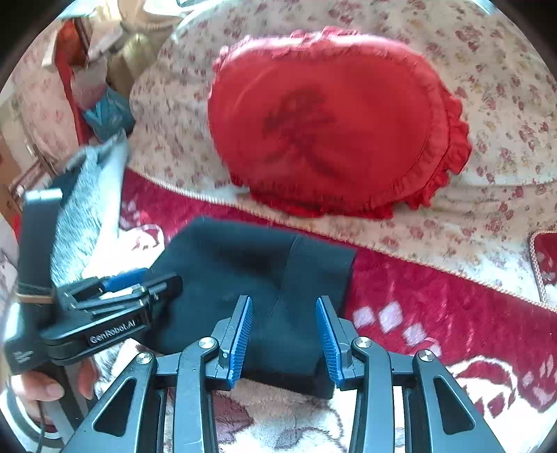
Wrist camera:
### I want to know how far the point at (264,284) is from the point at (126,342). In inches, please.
8.4 inches

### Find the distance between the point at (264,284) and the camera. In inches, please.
6.9 inches

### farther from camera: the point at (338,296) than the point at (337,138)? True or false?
false

